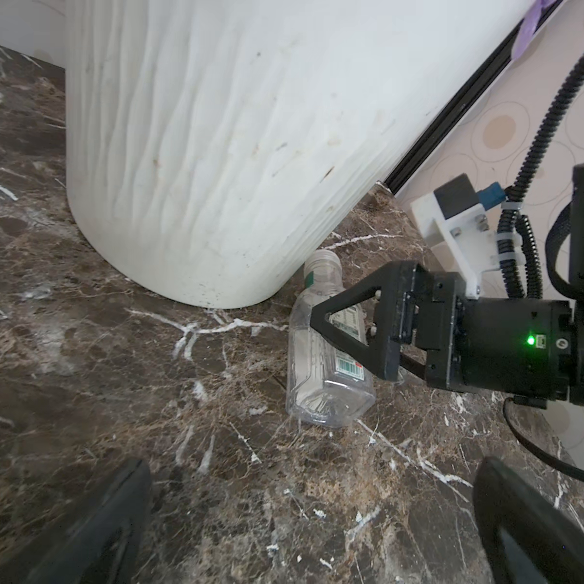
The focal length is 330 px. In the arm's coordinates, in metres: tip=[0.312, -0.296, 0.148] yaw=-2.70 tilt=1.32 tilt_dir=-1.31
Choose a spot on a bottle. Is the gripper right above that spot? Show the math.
Bottle: pixel (322, 374)
Where the gripper would land: (164, 560)
Offset right in the picture ≈ 0.067 m
Offset up in the picture ≈ 0.099 m
Picture right, in the arm's axes = (cos(yaw), sin(yaw)) = (cos(-2.70), sin(-2.70)) = (-0.904, -0.427)
Picture up, in the arm's axes = (-sin(yaw), cos(yaw)) = (0.427, -0.904)
Move = offset right · picture right + offset up · picture up = 0.067 · (-0.904, -0.427) + 0.099 · (0.427, -0.904) = (-0.018, -0.118) m
Target = tip + move = (0.312, -0.296) + (-0.018, -0.118) = (0.294, -0.414) m
Distance to move = √((-0.018)² + (-0.118)²) = 0.119 m
Lined up (within 0.02 m)? 0.119 ≥ 0.02, so no
